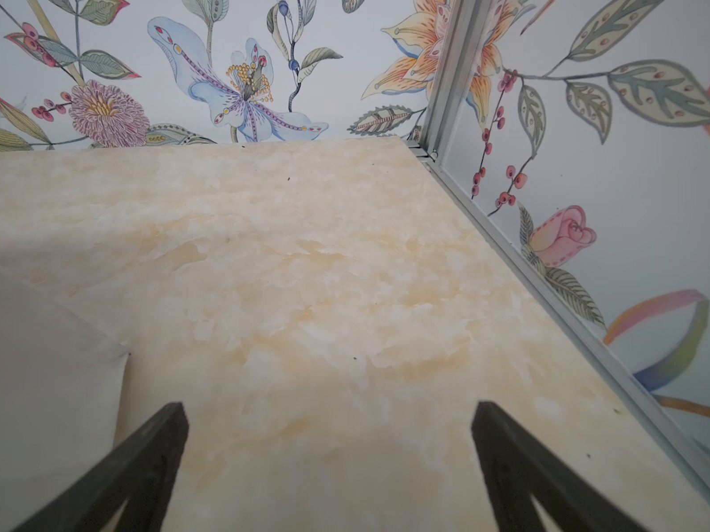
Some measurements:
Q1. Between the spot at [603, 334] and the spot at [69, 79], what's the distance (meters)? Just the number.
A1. 0.640

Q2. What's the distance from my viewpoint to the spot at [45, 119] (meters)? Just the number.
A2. 0.340

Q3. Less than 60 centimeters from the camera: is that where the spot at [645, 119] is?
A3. yes

